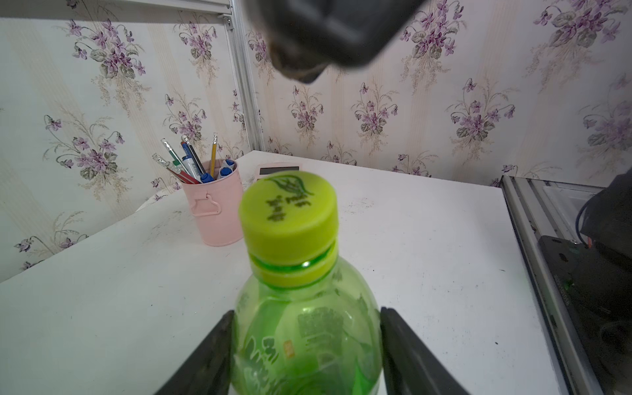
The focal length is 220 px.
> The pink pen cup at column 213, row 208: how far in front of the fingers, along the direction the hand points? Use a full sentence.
Looking down the gripper's axis, the fingertips are behind the pink pen cup at column 213, row 208 by 23.9 cm.
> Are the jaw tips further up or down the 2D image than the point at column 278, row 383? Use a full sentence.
In the 2D image, the jaw tips appear further up.
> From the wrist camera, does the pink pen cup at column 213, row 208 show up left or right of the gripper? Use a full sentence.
In this image, the pink pen cup at column 213, row 208 sits on the gripper's left.
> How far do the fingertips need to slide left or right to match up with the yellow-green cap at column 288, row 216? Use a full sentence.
The left/right gap between the gripper fingers and the yellow-green cap at column 288, row 216 measures 0.7 cm to the left.
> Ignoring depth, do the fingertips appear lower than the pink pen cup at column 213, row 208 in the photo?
Yes.
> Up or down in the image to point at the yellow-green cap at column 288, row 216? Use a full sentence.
In the gripper's camera frame, the direction toward the yellow-green cap at column 288, row 216 is up.
